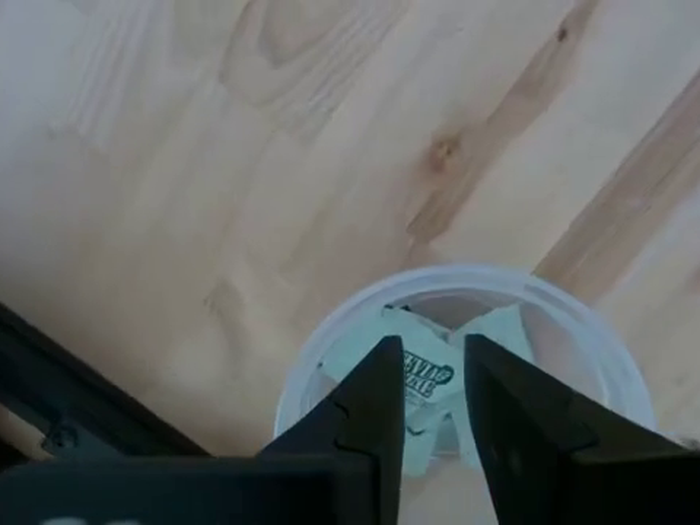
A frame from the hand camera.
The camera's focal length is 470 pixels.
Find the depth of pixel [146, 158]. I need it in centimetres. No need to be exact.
18 centimetres
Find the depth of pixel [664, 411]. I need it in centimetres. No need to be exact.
17 centimetres
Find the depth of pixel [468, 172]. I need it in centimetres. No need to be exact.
17 centimetres
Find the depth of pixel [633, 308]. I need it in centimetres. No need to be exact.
17 centimetres
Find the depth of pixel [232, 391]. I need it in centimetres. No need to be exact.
19 centimetres
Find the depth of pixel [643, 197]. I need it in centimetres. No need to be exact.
16 centimetres
